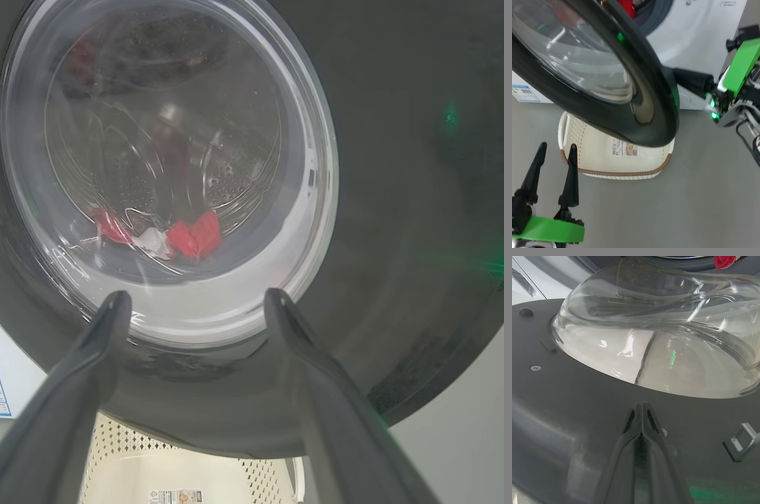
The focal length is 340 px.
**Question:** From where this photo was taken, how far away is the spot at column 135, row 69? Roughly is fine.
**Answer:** ~35 centimeters

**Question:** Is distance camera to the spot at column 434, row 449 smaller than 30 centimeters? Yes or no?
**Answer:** no

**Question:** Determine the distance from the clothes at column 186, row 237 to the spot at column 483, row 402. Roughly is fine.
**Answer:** ~79 centimeters

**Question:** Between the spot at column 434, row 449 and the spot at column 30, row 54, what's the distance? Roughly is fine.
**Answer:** ~88 centimeters

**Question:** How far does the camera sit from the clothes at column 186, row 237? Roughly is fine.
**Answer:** ~46 centimeters

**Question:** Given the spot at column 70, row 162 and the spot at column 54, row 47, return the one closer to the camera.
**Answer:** the spot at column 54, row 47

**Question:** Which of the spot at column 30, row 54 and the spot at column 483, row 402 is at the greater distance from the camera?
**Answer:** the spot at column 483, row 402

